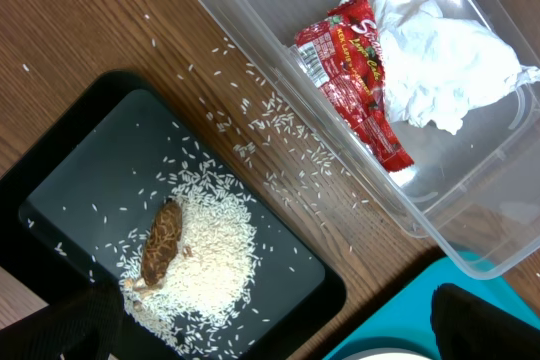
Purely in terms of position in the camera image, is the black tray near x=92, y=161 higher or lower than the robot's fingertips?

higher

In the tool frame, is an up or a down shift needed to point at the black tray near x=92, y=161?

down

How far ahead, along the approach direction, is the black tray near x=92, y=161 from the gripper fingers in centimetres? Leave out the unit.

18.9

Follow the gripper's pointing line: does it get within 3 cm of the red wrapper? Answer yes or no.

no

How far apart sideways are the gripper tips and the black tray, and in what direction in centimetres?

left: 16.3

